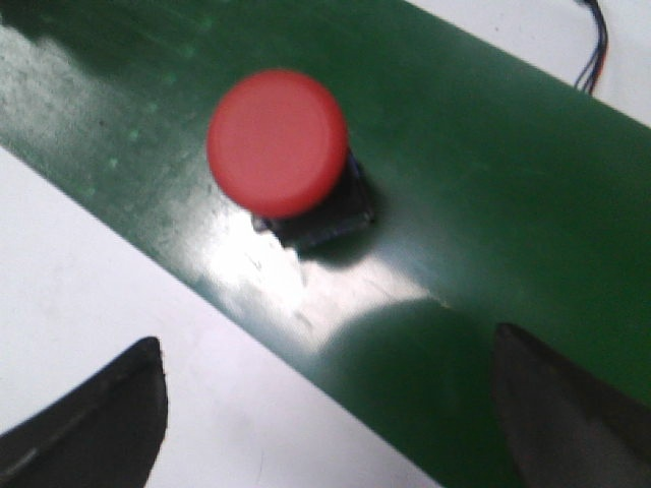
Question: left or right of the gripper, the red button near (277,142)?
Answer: left

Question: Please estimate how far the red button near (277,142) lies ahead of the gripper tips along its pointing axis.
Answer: 19 mm

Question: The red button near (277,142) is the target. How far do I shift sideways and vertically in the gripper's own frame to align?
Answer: left: 14 mm / up: 49 mm

